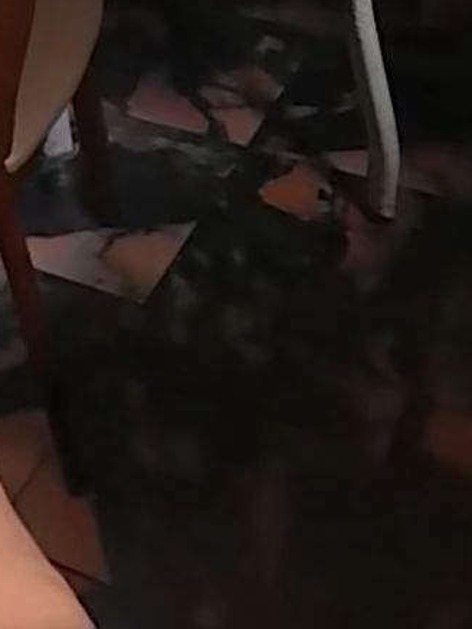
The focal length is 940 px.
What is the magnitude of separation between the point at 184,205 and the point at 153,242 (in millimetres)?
115

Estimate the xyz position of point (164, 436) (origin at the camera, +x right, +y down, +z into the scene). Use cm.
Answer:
(-9.5, 16.0, 125.5)

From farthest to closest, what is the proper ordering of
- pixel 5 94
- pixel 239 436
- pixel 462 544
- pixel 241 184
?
pixel 241 184
pixel 239 436
pixel 462 544
pixel 5 94

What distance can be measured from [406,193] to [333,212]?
125 mm

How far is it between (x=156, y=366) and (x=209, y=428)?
12.7 cm

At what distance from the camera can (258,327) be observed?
1373mm

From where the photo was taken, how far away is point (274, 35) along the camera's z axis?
1.823 metres

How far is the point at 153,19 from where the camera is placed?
5.946 feet

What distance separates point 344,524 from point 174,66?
3.330 ft

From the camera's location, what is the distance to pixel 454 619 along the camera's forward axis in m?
1.094

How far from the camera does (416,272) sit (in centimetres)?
146.0

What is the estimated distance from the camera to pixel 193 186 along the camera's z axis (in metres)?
1.562

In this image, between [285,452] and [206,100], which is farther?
[206,100]

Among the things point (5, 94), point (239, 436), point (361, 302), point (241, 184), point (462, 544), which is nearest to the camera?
point (5, 94)

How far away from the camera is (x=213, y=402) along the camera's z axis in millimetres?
1298

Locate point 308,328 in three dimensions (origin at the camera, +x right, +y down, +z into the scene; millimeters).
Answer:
(103, 19, 1369)

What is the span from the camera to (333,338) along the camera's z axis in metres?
1.358

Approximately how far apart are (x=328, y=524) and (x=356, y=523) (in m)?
0.032

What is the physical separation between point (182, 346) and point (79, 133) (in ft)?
1.576

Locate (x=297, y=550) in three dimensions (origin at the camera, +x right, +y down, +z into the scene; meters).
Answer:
(0.071, 0.279, 1.157)

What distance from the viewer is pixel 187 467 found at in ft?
4.038

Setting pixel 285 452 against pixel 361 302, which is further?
pixel 361 302

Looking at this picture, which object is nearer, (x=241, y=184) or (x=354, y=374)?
(x=354, y=374)
